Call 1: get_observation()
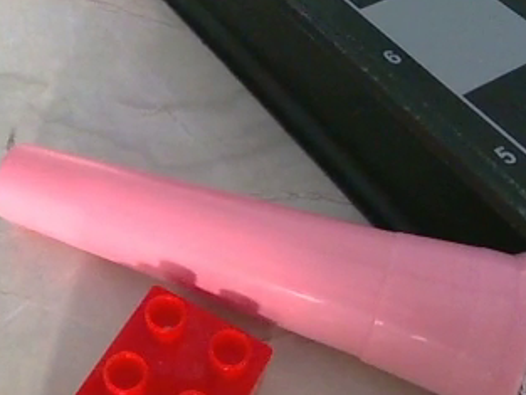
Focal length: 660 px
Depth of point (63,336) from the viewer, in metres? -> 0.162
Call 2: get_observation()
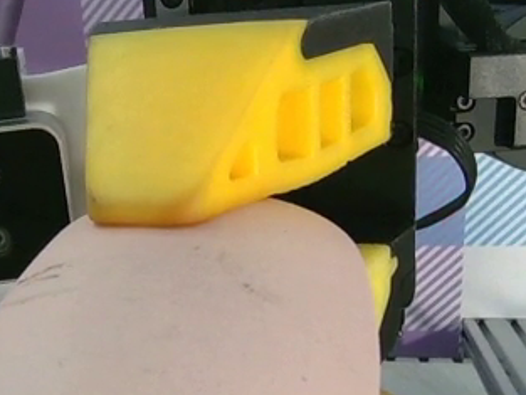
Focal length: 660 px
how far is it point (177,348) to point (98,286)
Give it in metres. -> 0.013
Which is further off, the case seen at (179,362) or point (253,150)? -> point (253,150)
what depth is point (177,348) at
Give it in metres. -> 0.060
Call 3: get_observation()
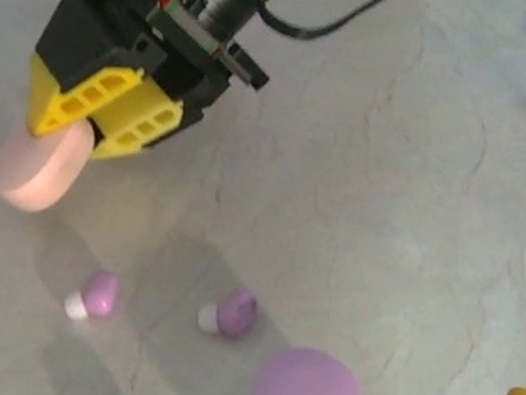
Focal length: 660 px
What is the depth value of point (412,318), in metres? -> 0.303
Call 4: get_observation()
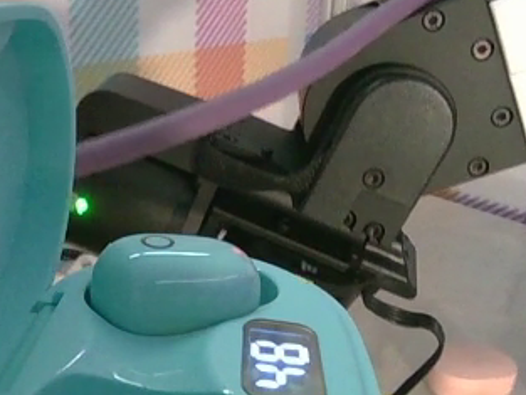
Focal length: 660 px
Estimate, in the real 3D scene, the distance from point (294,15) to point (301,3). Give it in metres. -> 0.021
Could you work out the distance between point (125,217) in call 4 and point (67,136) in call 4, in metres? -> 0.149
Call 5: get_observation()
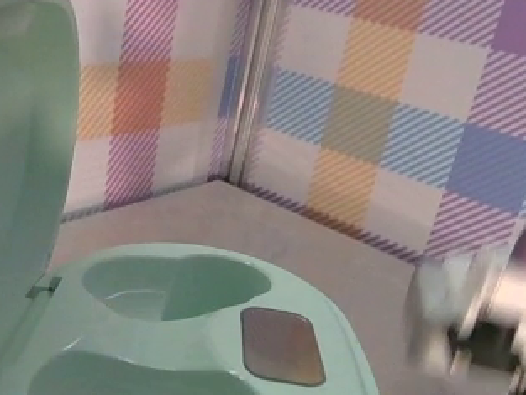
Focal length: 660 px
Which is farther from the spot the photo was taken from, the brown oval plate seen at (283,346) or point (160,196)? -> point (160,196)
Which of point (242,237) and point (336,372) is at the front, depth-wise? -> point (336,372)
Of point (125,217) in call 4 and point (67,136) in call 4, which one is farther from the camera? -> point (125,217) in call 4
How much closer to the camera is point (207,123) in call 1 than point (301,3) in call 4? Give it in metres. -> 0.694
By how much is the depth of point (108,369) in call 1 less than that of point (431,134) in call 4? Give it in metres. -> 0.071
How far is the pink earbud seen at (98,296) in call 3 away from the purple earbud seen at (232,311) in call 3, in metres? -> 0.059
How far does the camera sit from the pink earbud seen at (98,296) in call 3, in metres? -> 0.285
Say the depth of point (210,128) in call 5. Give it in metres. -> 0.933
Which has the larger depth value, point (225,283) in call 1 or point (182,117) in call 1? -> point (182,117) in call 1
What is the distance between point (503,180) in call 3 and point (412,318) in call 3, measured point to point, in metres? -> 0.116
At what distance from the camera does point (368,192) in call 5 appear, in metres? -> 0.902
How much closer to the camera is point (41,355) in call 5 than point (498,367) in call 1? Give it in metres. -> 0.077
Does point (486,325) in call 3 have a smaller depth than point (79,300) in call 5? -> No
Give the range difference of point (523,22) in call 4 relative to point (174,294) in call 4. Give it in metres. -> 0.125
